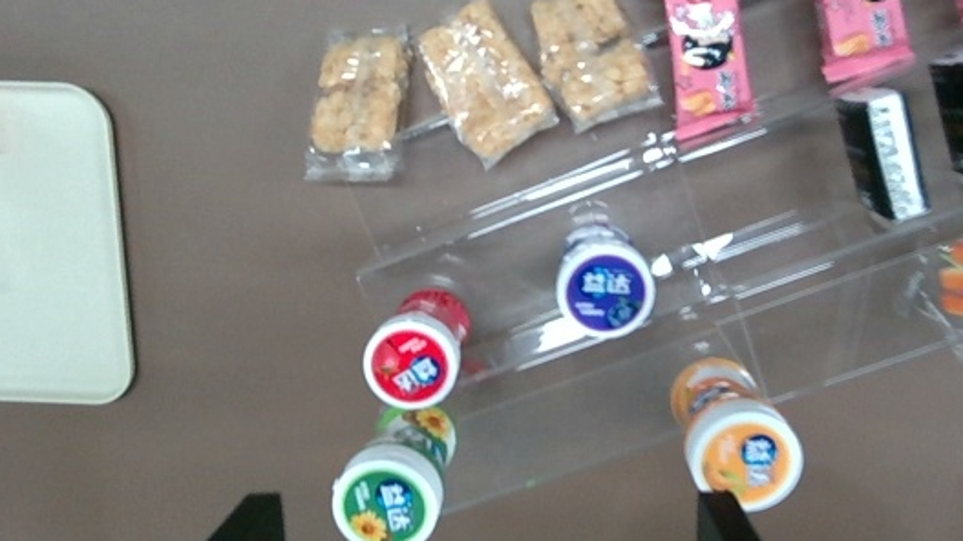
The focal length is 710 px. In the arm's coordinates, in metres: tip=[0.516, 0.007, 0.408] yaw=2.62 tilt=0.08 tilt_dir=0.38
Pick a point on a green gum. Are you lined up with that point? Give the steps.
Green gum: at (390, 499)
Where the gripper would land: (557, 224)
Offset right in the image ≈ -0.079 m
Offset up in the image ≈ -0.105 m
Image right, in the arm's axes = (cos(yaw), sin(yaw)) = (cos(2.62), sin(2.62)) = (-0.867, 0.498)
Image up, in the arm's axes = (-sin(yaw), cos(yaw)) = (-0.498, -0.867)
Move = offset right × image right + offset up × image up = -0.079 × (-0.867, 0.498) + (-0.105) × (-0.498, -0.867) = (0.121, 0.052) m
Goal = tip + move = (0.516, 0.007) + (0.121, 0.052) = (0.637, 0.059) m
Length of the move = √(0.121² + 0.052²) = 0.132 m
Lined up (within 0.02 m)? 0.132 ≥ 0.02, so no
